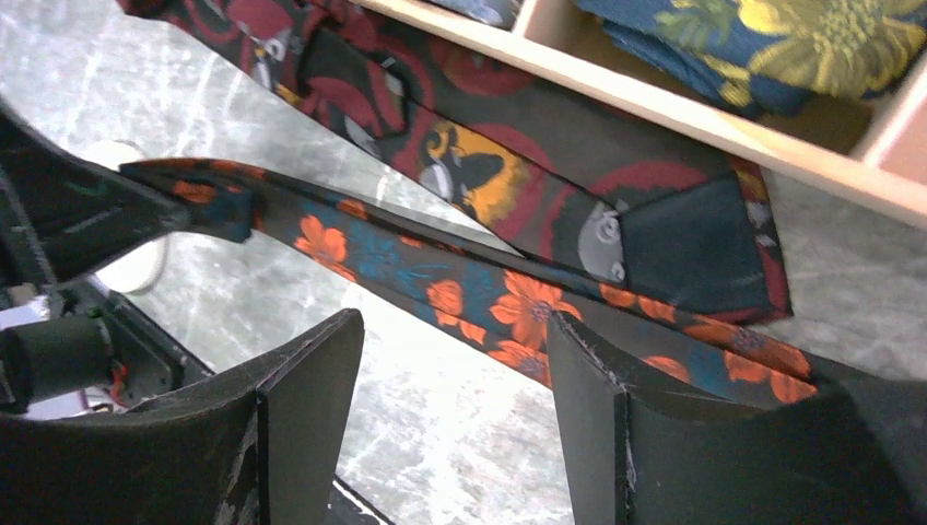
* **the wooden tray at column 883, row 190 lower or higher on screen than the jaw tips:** higher
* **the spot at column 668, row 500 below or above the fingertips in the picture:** below
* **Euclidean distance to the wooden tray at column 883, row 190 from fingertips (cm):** 12
